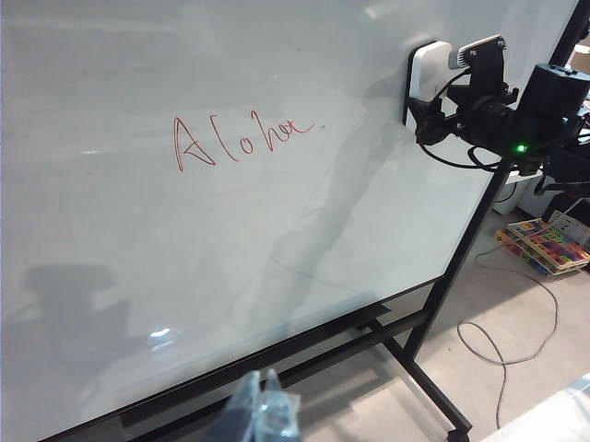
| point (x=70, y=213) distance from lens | 0.459 m. |
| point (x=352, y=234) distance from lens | 0.775 m. |
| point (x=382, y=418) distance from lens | 1.326 m. |
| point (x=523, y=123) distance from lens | 0.476 m. |
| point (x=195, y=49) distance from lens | 0.429 m. |
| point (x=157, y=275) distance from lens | 0.576 m. |
